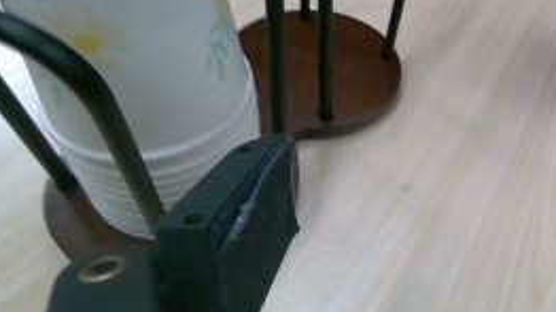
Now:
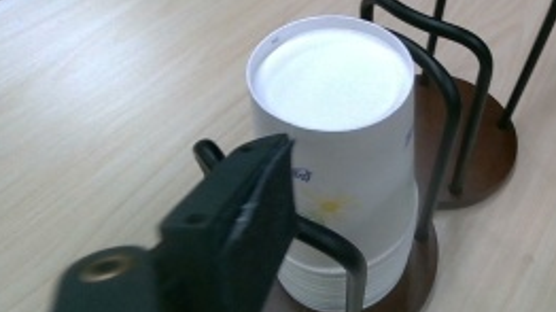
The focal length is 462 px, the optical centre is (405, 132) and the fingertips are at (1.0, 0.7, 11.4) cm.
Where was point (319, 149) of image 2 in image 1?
out of view
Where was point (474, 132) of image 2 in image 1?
[329, 32]
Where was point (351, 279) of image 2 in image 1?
[97, 121]
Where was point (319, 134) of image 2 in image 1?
out of view
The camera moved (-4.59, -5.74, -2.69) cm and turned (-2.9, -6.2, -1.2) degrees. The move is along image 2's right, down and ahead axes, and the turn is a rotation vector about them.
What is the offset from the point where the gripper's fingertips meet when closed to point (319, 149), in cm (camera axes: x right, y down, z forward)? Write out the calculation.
Match in image 1: out of view, so can't triangulate
Depth by eye ~ 13.7 cm
Right of the camera = (x - centre x) * depth / focal length = (319 - 405) * 13.7 / 462 = -2.6 cm
Down from the camera = (y - centre y) * depth / focal length = (149 - 132) * 13.7 / 462 = 0.5 cm
Offset = (right, down, depth) - fingertips = (-2.6, 0.5, 13.7) - (1.0, 0.7, 11.4) = (-3.6, -0.2, 2.3) cm
Between the fingers? no
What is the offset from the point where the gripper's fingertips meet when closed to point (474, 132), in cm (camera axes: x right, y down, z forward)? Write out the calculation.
Match in image 1: (329, 32)
Lens distortion: small
Without the rotation = (329, 32) rotated by (2.9, 6.2, 1.2) degrees = (381, 7)
Parallax in y = 7 - 132 = -125 px
Pixels from centre = 7 - 132 = -125 px
Depth = (focal length * move down - pixels from centre * move ahead) / parallax = (462 * (-5.74) - (-125) * (-2.69)) / (-125) = (-2651.88 - 336.25) / (-125) = -2988.13 / (-125) = 23.9 cm
Right of the camera = (x - centre x) * depth / focal length = (474 - 405) * 23.9 / 462 = 3.6 cm
Down from the camera = (y - centre y) * depth / focal length = (132 - 132) * 23.9 / 462 = 0.0 cm
Offset = (right, down, depth) - fingertips = (3.6, 0.0, 23.9) - (1.0, 0.7, 11.4) = (2.6, -0.7, 12.5) cm
Between the fingers? no
